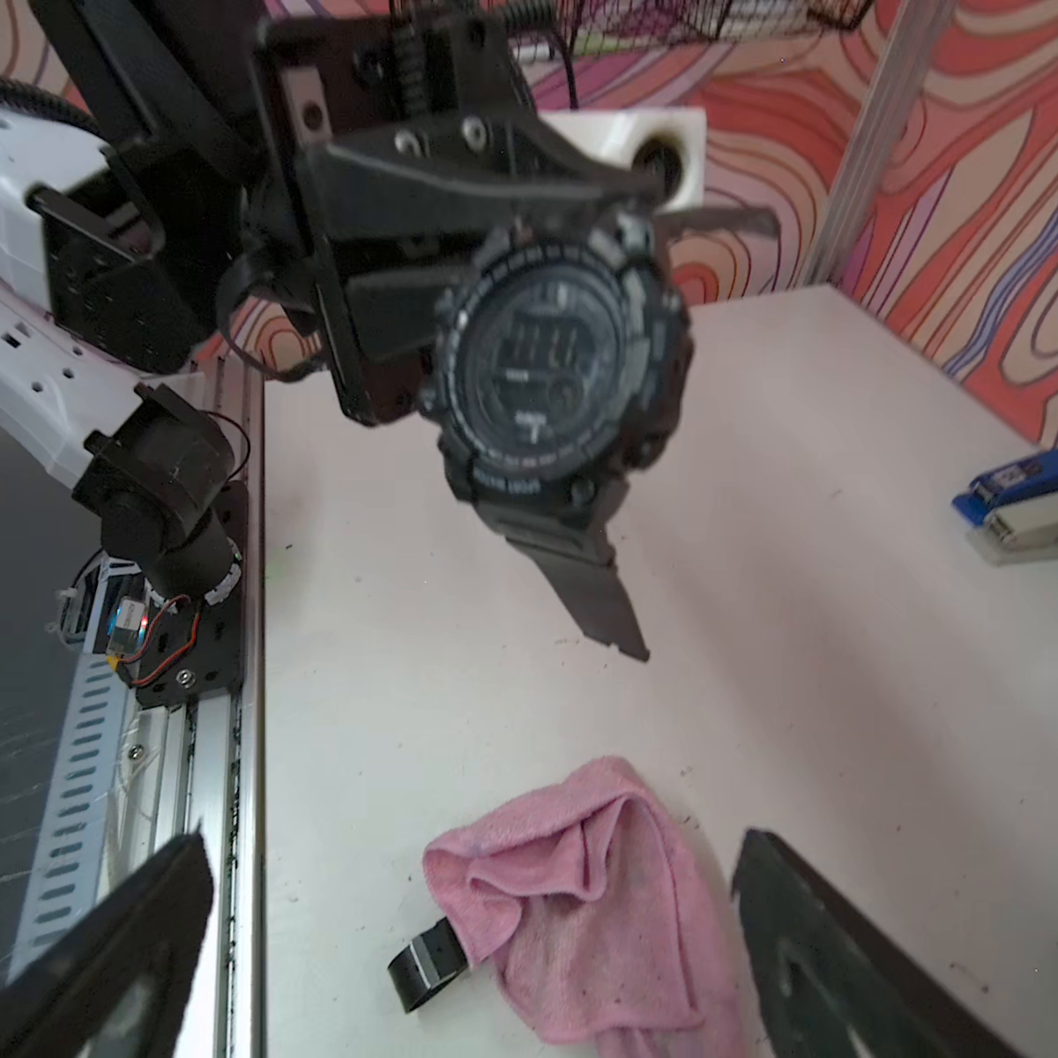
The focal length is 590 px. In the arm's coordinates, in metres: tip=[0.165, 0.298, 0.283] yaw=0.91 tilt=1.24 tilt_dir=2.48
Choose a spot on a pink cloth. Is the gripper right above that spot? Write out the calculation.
Pink cloth: pixel (569, 890)
Going straight down, the gripper lands at: (464, 1055)
Gap right in the image ≈ 0.049 m
Gap up in the image ≈ 0.053 m
Image right, in the arm's axes = (cos(yaw), sin(yaw)) = (cos(0.91), sin(0.91)) = (0.614, 0.790)
Image up, in the arm's axes = (-sin(yaw), cos(yaw)) = (-0.790, 0.614)
Move = gap right · image right + gap up · image up = 0.049 · (0.614, 0.790) + 0.053 · (-0.790, 0.614) = (-0.012, 0.071) m
Target = tip + move = (0.165, 0.298) + (-0.012, 0.071) = (0.153, 0.369) m
Length of the move = √((-0.012)² + 0.071²) = 0.072 m
Lined up (within 0.02 m)? 0.072 ≥ 0.02, so no
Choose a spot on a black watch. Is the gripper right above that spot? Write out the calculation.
Black watch: pixel (551, 394)
Going straight down, the gripper lands at: (464, 1055)
Gap right in the image ≈ 0.012 m
Gap up in the image ≈ 0.066 m
Image right, in the arm's axes = (cos(yaw), sin(yaw)) = (cos(0.91), sin(0.91)) = (0.614, 0.790)
Image up, in the arm's axes = (-sin(yaw), cos(yaw)) = (-0.790, 0.614)
Move = gap right · image right + gap up · image up = 0.012 · (0.614, 0.790) + 0.066 · (-0.790, 0.614) = (-0.045, 0.050) m
Target = tip + move = (0.165, 0.298) + (-0.045, 0.050) = (0.120, 0.348) m
Length of the move = √((-0.045)² + 0.050²) = 0.067 m
Lined up (within 0.02 m)? 0.067 ≥ 0.02, so no
